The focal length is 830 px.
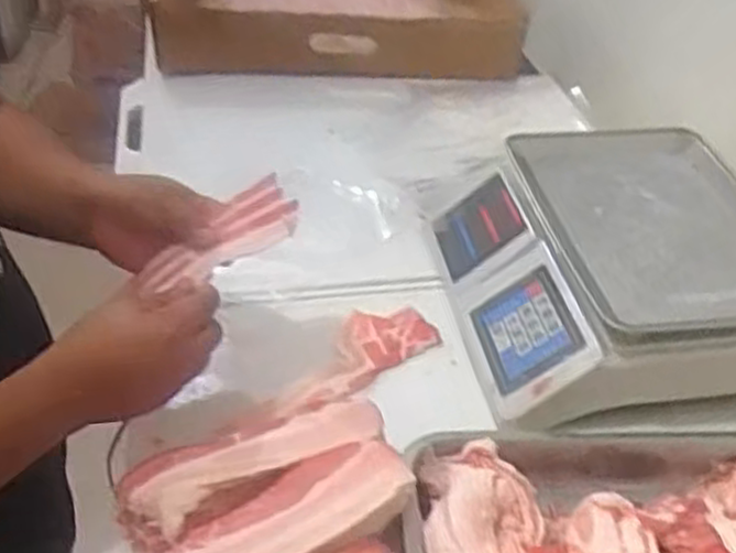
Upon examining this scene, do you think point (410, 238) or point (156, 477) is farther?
point (410, 238)

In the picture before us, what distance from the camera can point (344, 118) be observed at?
4.229 ft

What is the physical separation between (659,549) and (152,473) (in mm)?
378

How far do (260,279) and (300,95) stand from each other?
1.661ft

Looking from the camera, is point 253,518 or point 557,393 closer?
point 253,518

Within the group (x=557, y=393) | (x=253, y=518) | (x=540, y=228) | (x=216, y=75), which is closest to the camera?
(x=253, y=518)

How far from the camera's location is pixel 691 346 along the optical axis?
29.10 inches

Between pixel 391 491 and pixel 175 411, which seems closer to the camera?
pixel 391 491

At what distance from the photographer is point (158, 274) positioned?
2.323 feet

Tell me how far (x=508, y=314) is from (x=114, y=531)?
16.13 inches

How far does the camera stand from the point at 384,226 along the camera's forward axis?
975 millimetres

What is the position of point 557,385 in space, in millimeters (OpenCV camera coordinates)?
(167, 96, 728)

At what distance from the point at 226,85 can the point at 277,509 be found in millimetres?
904

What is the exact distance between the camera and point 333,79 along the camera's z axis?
133.5 centimetres

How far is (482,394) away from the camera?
790 mm

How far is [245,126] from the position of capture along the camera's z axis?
4.381 feet

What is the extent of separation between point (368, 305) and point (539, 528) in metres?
0.338

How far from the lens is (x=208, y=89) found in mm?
1332

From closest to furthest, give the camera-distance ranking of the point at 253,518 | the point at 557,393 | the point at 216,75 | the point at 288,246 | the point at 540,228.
the point at 253,518, the point at 557,393, the point at 540,228, the point at 288,246, the point at 216,75

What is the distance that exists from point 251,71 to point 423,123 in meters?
0.294

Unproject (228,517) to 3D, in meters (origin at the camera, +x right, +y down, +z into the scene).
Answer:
(-0.099, 0.171, 0.590)

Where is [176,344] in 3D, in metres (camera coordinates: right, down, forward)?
(-0.145, 0.051, 0.631)

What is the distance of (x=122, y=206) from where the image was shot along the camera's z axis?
74.5 centimetres
